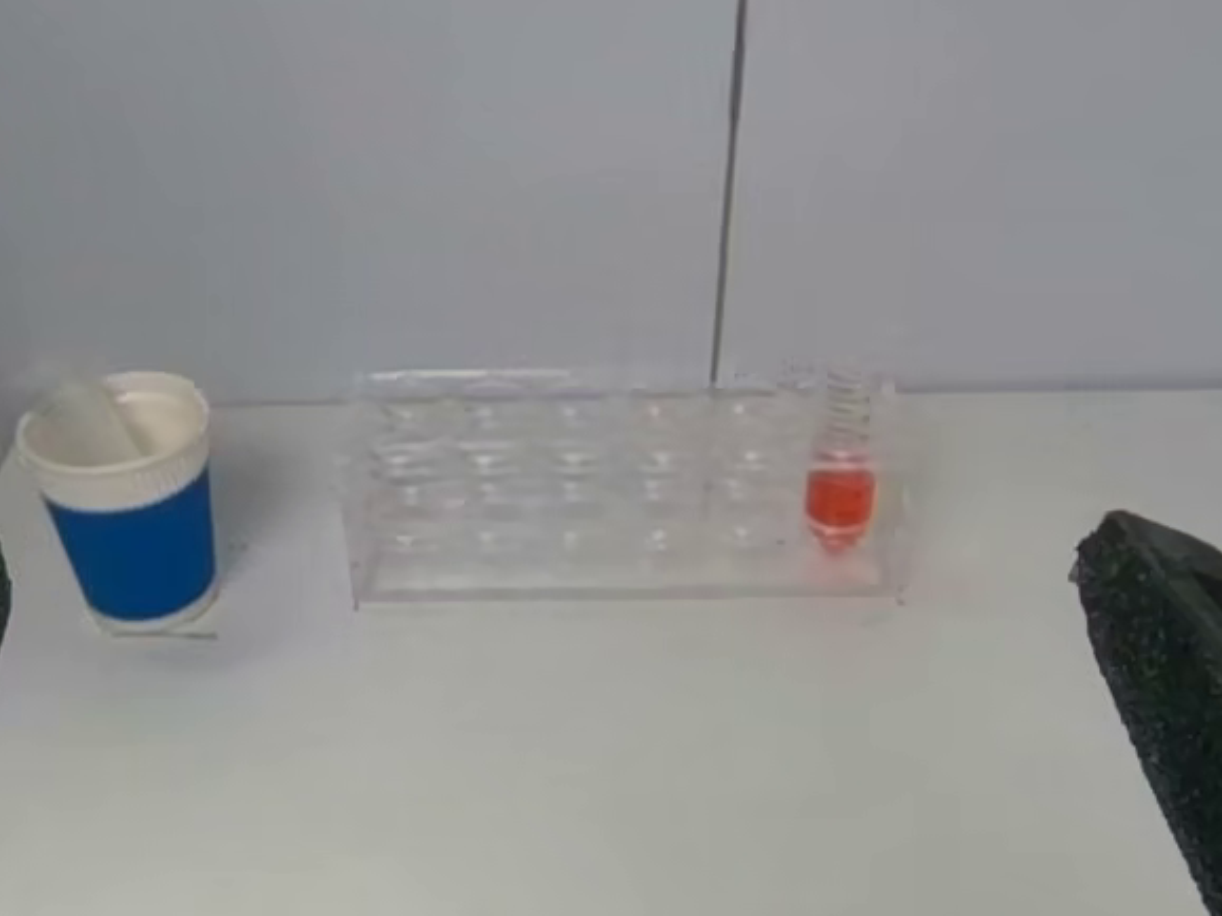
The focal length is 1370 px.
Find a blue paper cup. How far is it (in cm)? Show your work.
Location: (131, 509)
Edges: (48, 506), (210, 498)
Apparent size = √((210 - 48)² + (506 - 498)²) = 162 px
Actual size ≈ 6.6 cm
Depth = focal length × actual size / apparent size = 1370 × 6.6 / 162 = 55.8 cm
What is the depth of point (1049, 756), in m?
0.521
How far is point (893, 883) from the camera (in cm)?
48.0
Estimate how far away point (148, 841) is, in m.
0.516
